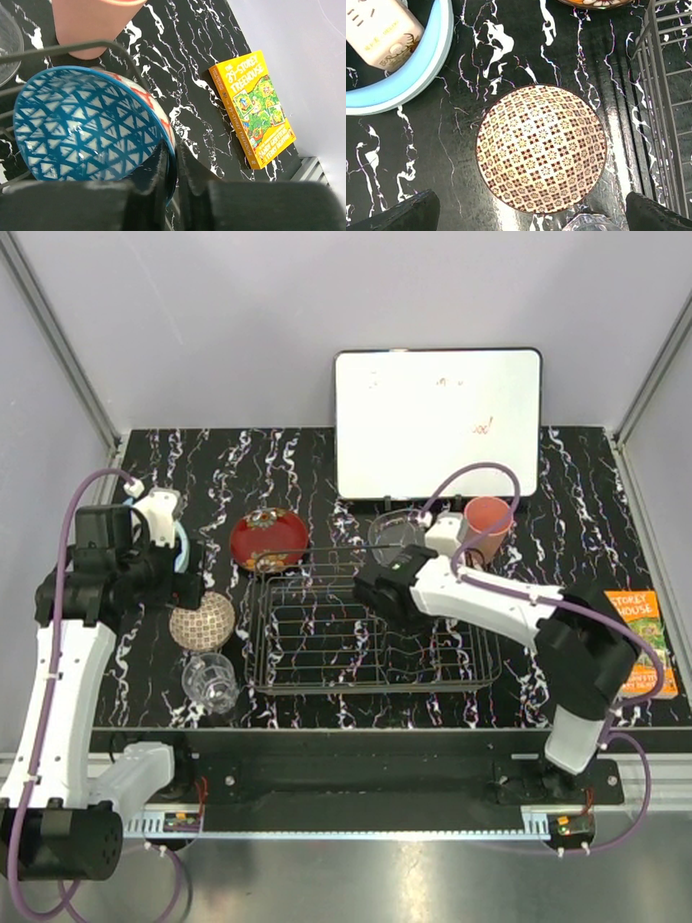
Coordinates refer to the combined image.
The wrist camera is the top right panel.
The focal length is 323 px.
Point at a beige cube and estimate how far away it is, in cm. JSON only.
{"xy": [362, 43], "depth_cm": 28.2}
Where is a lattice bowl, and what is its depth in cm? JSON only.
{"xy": [541, 149], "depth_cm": 26.3}
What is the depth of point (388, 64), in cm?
30.9
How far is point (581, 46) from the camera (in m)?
0.336
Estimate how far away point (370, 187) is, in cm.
35.4
